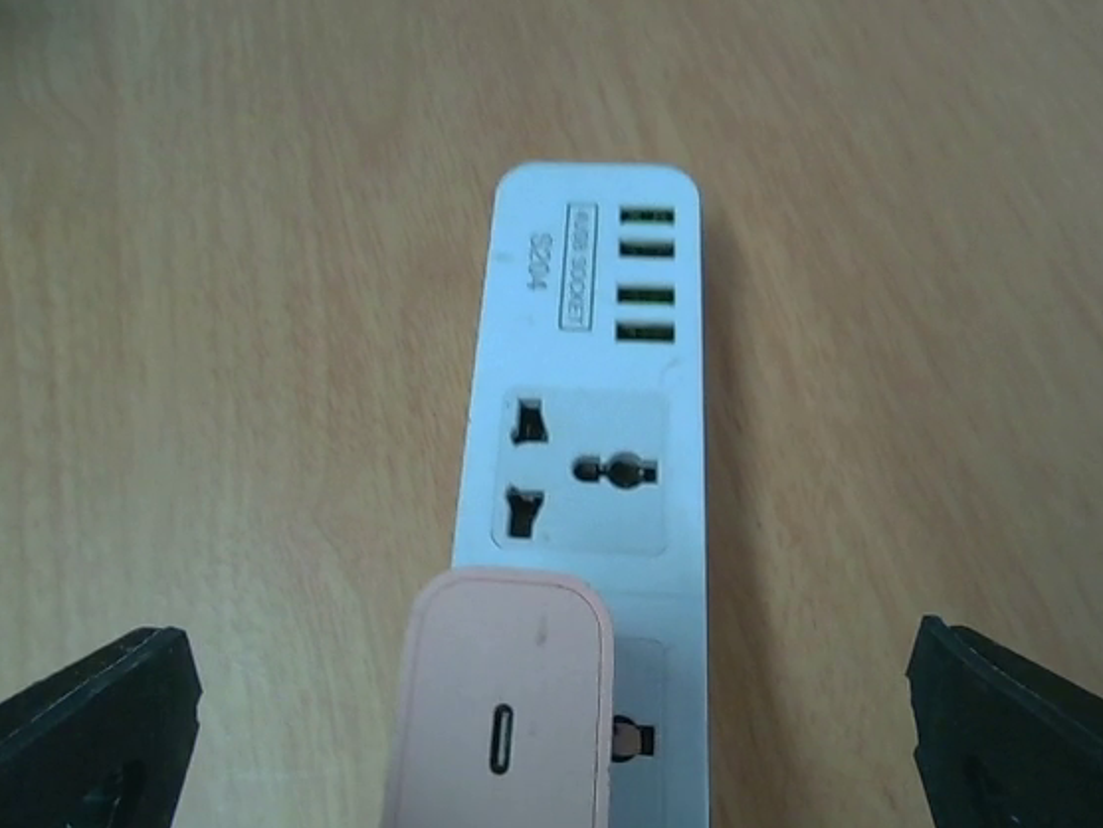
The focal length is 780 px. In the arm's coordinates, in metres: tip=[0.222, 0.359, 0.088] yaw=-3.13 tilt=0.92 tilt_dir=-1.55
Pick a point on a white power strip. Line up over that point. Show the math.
White power strip: pixel (583, 464)
Spot straight below the gripper: (550, 675)
Offset right in the picture ≈ 0.006 m
Offset up in the picture ≈ 0.047 m
Picture right, in the arm's axes = (cos(yaw), sin(yaw)) = (cos(-3.13), sin(-3.13)) = (-1.000, -0.012)
Picture up, in the arm's axes = (-sin(yaw), cos(yaw)) = (0.012, -1.000)
Move = offset right × picture right + offset up × picture up = 0.006 × (-1.000, -0.012) + 0.047 × (0.012, -1.000) = (-0.005, -0.047) m
Goal = tip + move = (0.222, 0.359) + (-0.005, -0.047) = (0.217, 0.312) m
Distance to move = √((-0.005)² + (-0.047)²) = 0.047 m
Lined up already (within 0.02 m)? 0.047 ≥ 0.02, so no
